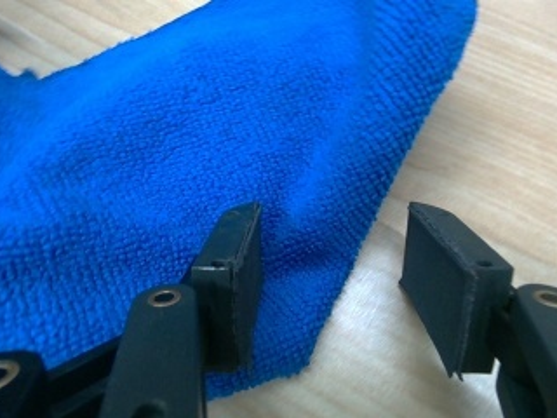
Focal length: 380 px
The spot at <230, 159> or the spot at <82, 42>: which one is nearer the camera? Format: JSON
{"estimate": "spot at <230, 159>"}
Give me the range from the camera to the spot at <54, 323>. Answer in centimeters. Format: JSON
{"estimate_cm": 9.2}
How far from the camera would you say the spot at <213, 74> is, in centimeters? Format: JSON
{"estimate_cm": 13.5}
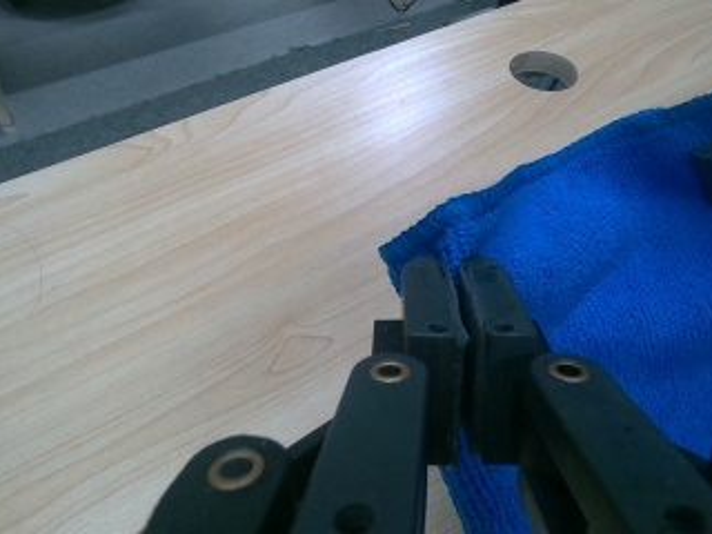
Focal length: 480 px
The spot at <101, 455> or the spot at <228, 58>: which one is nearer the camera? Format: JSON
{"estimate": "spot at <101, 455>"}
Give me the range from the camera to the spot at <87, 459>. Answer in centimeters. Format: JSON
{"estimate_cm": 20.0}
How far from the camera would you say the spot at <301, 345> is, in centimeters? Format: JSON
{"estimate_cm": 22.3}
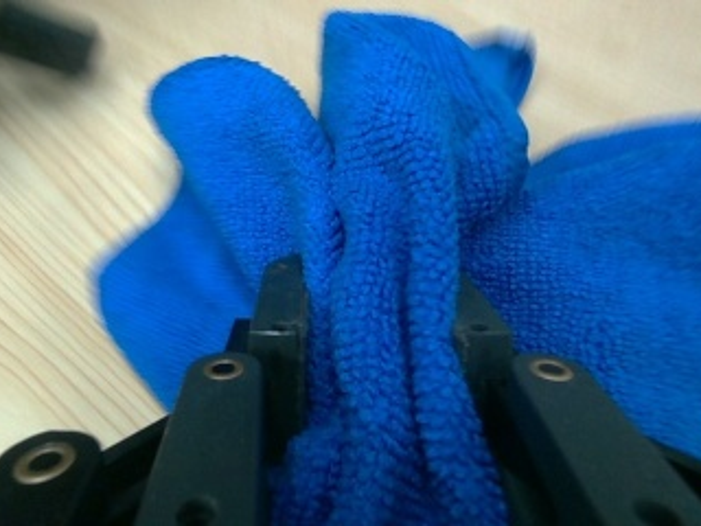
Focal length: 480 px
The spot at <496, 345> or the spot at <603, 239>: which one is nearer the camera? Format: JSON
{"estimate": "spot at <496, 345>"}
Give me the range from the camera to the spot at <268, 158>. Answer in centimeters. Format: JSON
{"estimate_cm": 12.0}
How far from the camera would you say the spot at <279, 421> is, in centimeters? Format: JSON
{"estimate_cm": 7.8}
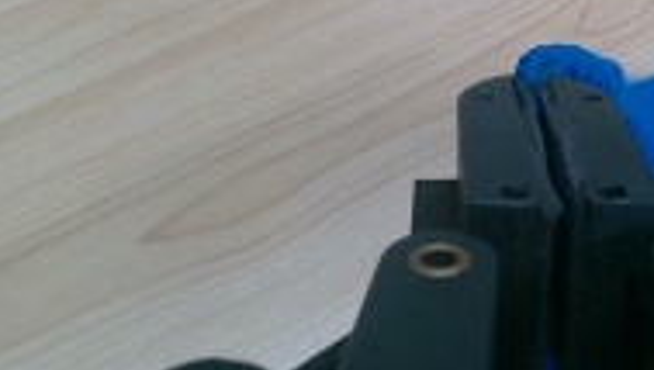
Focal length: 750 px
The spot at <174, 285> or the spot at <403, 306>: which one is nearer the camera? Format: JSON
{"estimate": "spot at <403, 306>"}
Give me the range from the camera to the spot at <25, 309>. Answer in centimeters. Format: JSON
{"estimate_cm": 17.9}
How far from the camera would you say the spot at <50, 295> is, in centimeters? Format: JSON
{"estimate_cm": 18.0}
